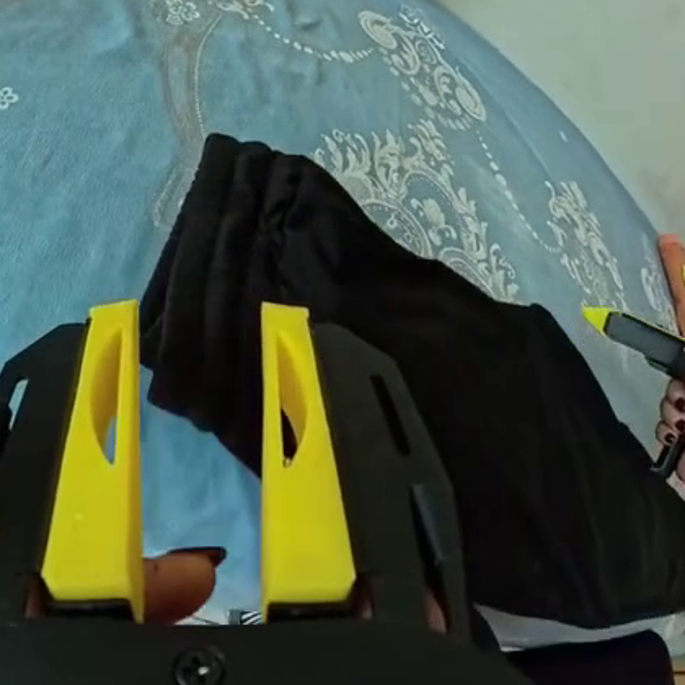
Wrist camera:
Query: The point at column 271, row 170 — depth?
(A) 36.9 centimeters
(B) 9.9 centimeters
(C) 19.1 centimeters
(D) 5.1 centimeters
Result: A
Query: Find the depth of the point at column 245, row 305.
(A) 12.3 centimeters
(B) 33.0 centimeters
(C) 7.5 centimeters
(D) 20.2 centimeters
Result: B
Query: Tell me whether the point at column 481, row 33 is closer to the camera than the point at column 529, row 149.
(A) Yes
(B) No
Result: B
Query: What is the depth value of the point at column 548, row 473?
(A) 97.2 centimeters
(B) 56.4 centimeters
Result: B
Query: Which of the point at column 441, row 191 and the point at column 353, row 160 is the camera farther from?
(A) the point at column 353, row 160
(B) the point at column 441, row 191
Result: B
